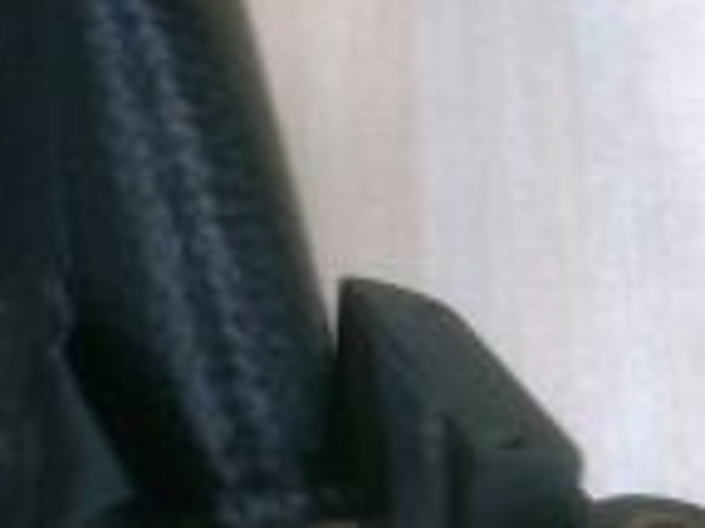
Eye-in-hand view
The distance of the surface at (340, 80) from the pouch at (168, 198) is about 117mm.
The distance of the surface at (575, 237) from the surface at (604, 491) is about 45mm.
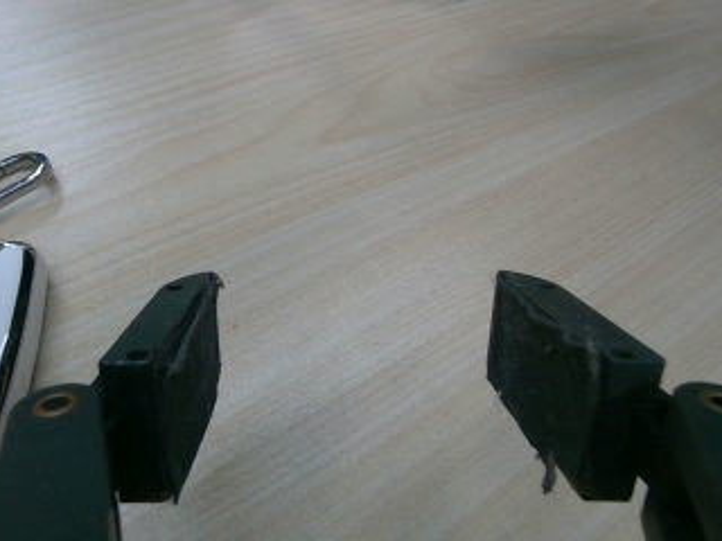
The distance of the surface at (125, 422) from the surface at (432, 314) is about 108mm.
The distance of the surface at (644, 136) from the surface at (680, 510) is about 212mm.
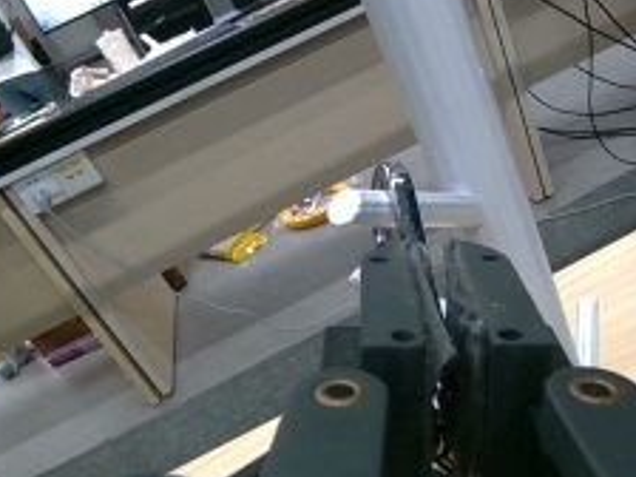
The distance of the surface at (231, 69) from the surface at (458, 350) is about 969mm.
The distance of the post at (424, 66) from the surface at (185, 435) is about 1655mm.
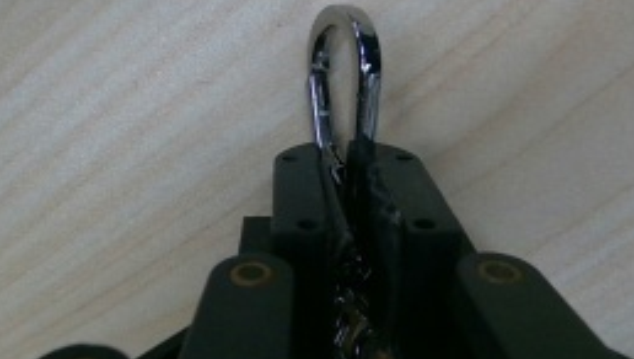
The distance of the surface at (219, 102) from the surface at (382, 165) is about 44mm.
The distance of the surface at (588, 256) from the surface at (369, 323) is about 56mm.
